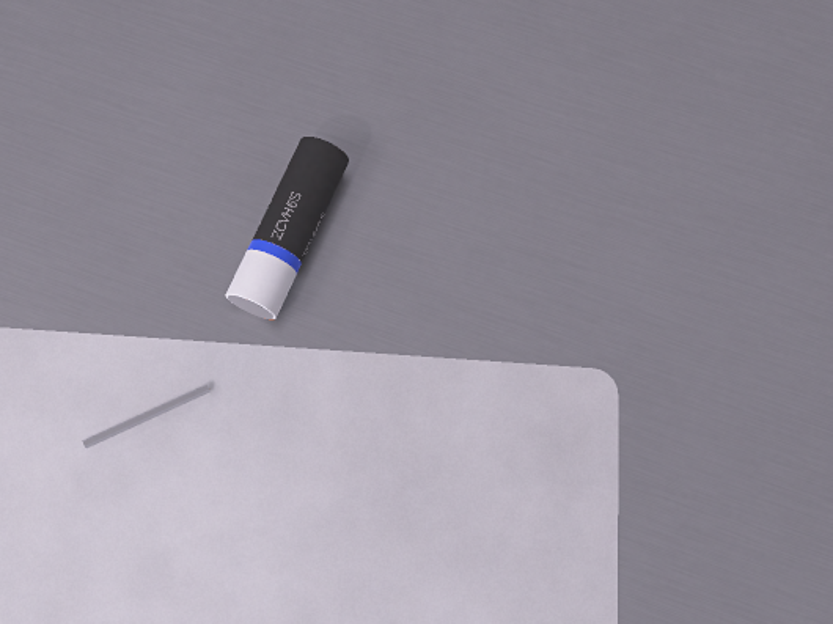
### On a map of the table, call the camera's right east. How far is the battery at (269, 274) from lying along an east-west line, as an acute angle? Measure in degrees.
67

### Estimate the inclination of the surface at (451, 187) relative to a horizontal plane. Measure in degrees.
0

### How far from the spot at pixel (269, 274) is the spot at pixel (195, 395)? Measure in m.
0.05

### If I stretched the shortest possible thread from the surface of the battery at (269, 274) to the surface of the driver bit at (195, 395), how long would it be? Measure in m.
0.03

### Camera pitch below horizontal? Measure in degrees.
74

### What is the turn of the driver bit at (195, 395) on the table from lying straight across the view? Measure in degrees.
26

